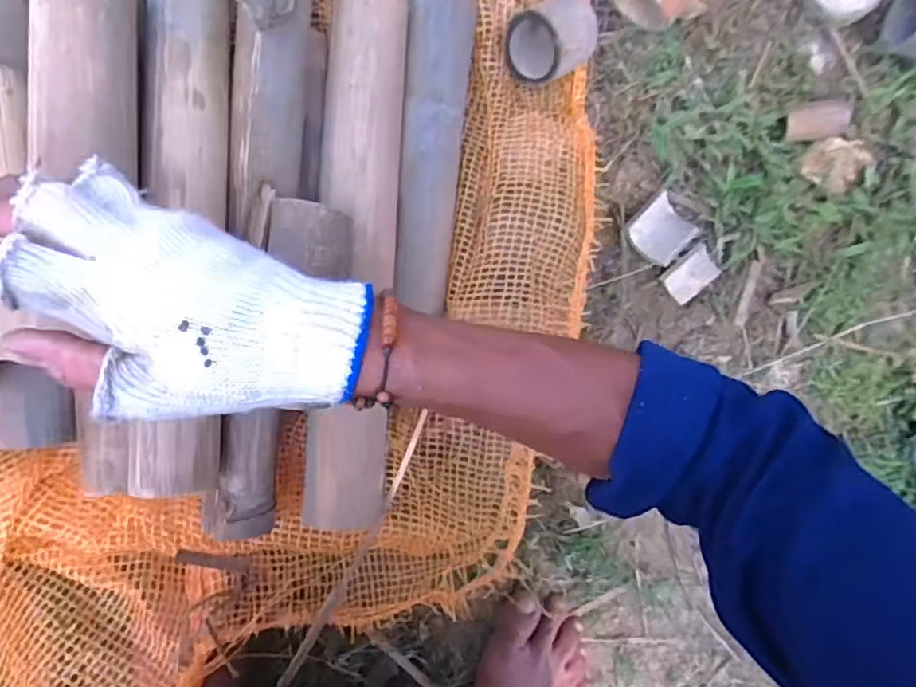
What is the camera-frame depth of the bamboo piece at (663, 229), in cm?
53.0
